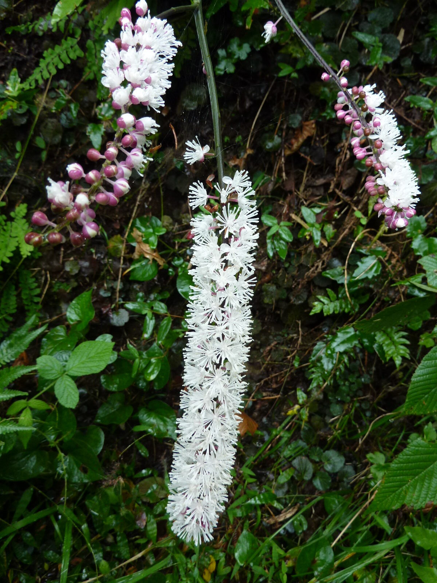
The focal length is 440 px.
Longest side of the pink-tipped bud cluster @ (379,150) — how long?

75 mm.

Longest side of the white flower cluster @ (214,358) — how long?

155 mm.

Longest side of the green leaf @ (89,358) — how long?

26 mm.

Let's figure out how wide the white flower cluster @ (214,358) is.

26 mm.

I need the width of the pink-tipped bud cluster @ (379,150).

20 mm.

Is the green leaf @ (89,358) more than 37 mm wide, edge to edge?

No.

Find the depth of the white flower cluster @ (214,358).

177 mm.

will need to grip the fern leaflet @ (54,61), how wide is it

12 mm.

